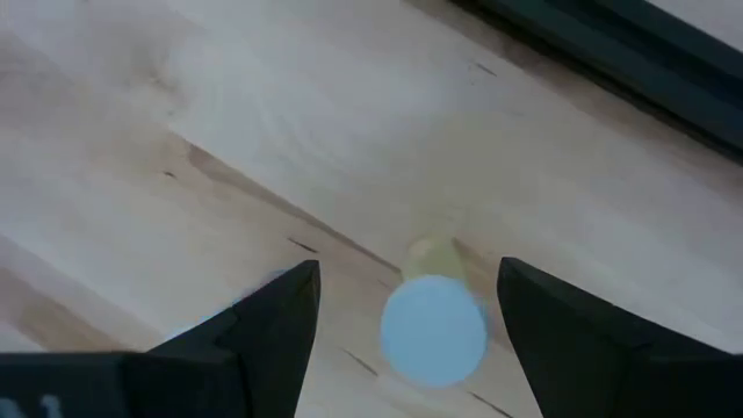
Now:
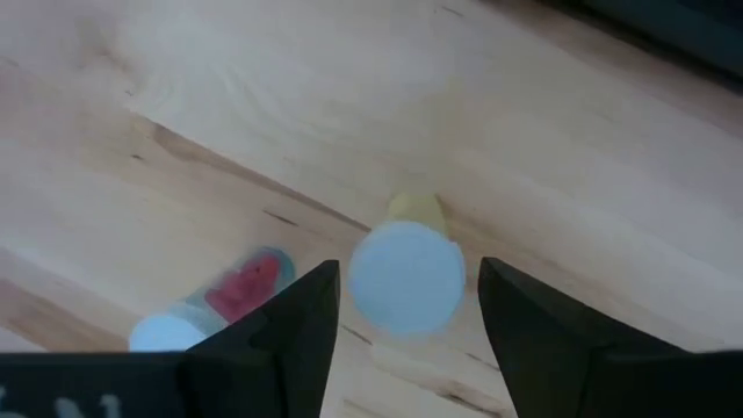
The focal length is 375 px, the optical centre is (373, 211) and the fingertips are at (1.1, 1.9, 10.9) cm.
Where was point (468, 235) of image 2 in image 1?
[482, 277]
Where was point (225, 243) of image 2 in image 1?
[246, 265]
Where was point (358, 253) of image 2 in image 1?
[392, 298]
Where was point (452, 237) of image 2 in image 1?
[470, 283]
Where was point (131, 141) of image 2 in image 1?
[165, 158]
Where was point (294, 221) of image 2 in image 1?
[315, 249]
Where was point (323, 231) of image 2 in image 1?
[344, 262]
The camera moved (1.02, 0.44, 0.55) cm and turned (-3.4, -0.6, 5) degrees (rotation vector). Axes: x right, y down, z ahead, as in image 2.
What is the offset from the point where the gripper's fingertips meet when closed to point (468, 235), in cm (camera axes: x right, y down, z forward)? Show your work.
Same point in image 1: (482, 277)
Lens distortion: small
Corrected for the turn = (482, 277) rotated by (3.4, 0.6, -5) degrees = (490, 245)
Parallax in x = 490 - 468 = 22 px
Pixels from centre = 490 - 373 = 117 px
Depth = (focal length * move right - pixels from centre * move ahead) / parallax = (375 * 1.02 - 117 * 0.55) / 22 = (382.5 - 64.35) / 22 = 318.15 / 22 = 14.5 cm
Right of the camera = (x - centre x) * depth / focal length = (468 - 373) * 14.5 / 375 = 3.7 cm
Down from the camera = (y - centre y) * depth / focal length = (235 - 211) * 14.5 / 375 = 0.9 cm
From the fingertips = (right, down, depth) - fingertips = (3.7, 0.9, 14.5) - (1.1, 1.9, 10.9) = (2.6, -1.0, 3.6) cm
Between the fingers? no
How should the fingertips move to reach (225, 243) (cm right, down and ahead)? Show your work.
Same point in image 1: (246, 265)
Lens distortion: small
Corrected for the turn = (246, 265) rotated by (3.4, 0.6, -5) degrees = (255, 253)
Parallax in x = 255 - 225 = 30 px
Pixels from centre = 255 - 373 = -118 px
Depth = (focal length * move right - pixels from centre * move ahead) / parallax = (375 * 1.02 - (-118) * 0.55) / 30 = (382.5 - (-64.9)) / 30 = 447.4 / 30 = 14.9 cm
Right of the camera = (x - centre x) * depth / focal length = (225 - 373) * 14.9 / 375 = -5.9 cm
Down from the camera = (y - centre y) * depth / focal length = (243 - 211) * 14.9 / 375 = 1.3 cm
From the fingertips = (right, down, depth) - fingertips = (-5.9, 1.3, 14.9) - (1.1, 1.9, 10.9) = (-7.0, -0.6, 4.0) cm
Between the fingers? no
